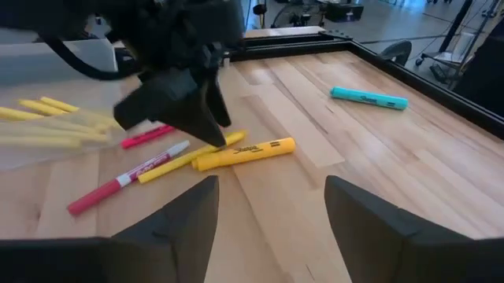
Q1. Given the gripper's current pointing direction, how far ahead of the fingertips is the yellow marker at <231, 156> (centimeters)? Use a full sentence.
A1. Only counting the approach direction, the yellow marker at <231, 156> is forward of the fingertip plane by 16.5 centimeters.

Q2. How far do the fingertips need to slide left or right to match up with the yellow marker at <231, 156> (centimeters)? Use a full sentence.
A2. The lateral move that lines the hand up with the yellow marker at <231, 156> is 3.1 centimeters left.

